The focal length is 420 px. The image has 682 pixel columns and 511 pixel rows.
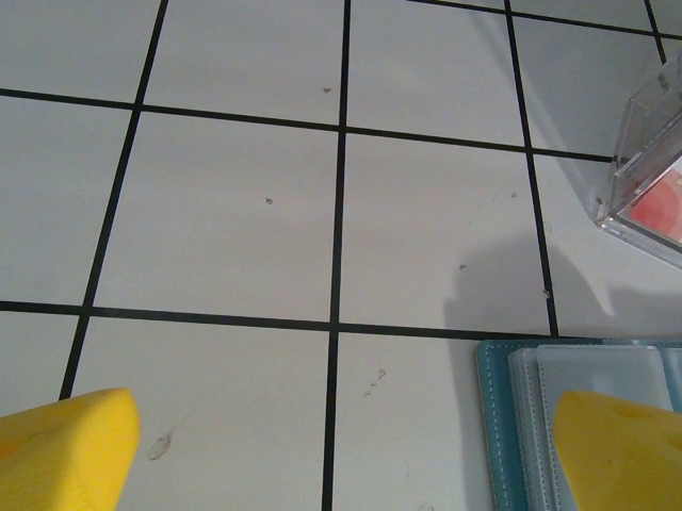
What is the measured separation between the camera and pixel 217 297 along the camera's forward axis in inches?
6.89

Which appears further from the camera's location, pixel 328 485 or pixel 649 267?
pixel 649 267

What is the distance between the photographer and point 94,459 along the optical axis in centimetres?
7.9

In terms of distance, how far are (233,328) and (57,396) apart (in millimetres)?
68

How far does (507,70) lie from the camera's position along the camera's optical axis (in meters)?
0.240

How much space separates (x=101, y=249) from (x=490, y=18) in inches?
9.87

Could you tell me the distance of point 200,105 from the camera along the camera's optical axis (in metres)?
0.206

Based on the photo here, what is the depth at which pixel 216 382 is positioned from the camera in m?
0.164

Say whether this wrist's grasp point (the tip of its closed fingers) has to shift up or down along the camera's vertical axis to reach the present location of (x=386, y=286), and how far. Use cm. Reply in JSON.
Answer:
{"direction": "up", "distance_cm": 2.1}

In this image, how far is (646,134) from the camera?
22.1cm

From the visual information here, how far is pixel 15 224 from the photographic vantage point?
0.573 ft

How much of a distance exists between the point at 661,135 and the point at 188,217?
22.1 cm

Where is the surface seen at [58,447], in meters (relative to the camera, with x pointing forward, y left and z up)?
(0.069, 0.047, -0.032)

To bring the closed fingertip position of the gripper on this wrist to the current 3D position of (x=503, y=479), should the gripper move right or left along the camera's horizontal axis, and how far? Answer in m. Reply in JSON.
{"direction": "right", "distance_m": 0.062}

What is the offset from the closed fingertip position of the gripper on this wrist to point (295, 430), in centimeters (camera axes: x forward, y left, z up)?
(6.8, 1.8, -3.2)

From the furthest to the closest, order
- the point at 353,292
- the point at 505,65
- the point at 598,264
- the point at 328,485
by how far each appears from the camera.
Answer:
1. the point at 505,65
2. the point at 598,264
3. the point at 353,292
4. the point at 328,485

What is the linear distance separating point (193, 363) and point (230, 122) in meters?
0.115

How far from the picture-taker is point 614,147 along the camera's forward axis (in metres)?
0.230

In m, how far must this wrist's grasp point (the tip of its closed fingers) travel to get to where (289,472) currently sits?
0.080

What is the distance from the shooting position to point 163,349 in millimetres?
165

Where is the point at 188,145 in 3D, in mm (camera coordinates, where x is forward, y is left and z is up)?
(198, 71, 53)

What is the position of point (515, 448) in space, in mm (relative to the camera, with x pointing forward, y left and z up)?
(166, -70, -76)

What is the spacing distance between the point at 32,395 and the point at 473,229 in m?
0.195

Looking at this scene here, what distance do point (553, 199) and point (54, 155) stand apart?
239mm

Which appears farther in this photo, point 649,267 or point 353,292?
point 649,267

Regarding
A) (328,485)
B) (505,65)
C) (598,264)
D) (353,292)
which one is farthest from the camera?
(505,65)

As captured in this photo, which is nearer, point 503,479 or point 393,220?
point 503,479
